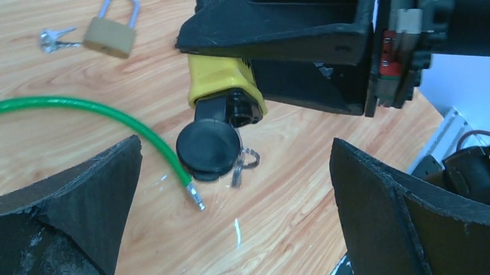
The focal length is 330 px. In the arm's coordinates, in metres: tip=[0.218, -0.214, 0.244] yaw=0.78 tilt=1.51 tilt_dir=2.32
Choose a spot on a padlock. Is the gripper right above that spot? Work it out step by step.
Padlock: pixel (109, 36)
Spot straight below the gripper: (143, 247)
Offset right in the picture ≈ -0.089 m
Offset up in the picture ≈ 0.241 m
Picture right, in the arm's axes = (cos(yaw), sin(yaw)) = (cos(0.78), sin(0.78)) = (0.711, 0.703)
Picture up, in the arm's axes = (-sin(yaw), cos(yaw)) = (-0.703, 0.711)
Move = offset right × picture right + offset up × picture up = -0.089 × (0.711, 0.703) + 0.241 × (-0.703, 0.711) = (-0.233, 0.109) m
Goal = tip + move = (0.218, -0.214) + (-0.233, 0.109) = (-0.015, -0.105) m
Length of the move = √((-0.233)² + 0.109²) = 0.257 m
Lined up (within 0.02 m)? 0.257 ≥ 0.02, so no
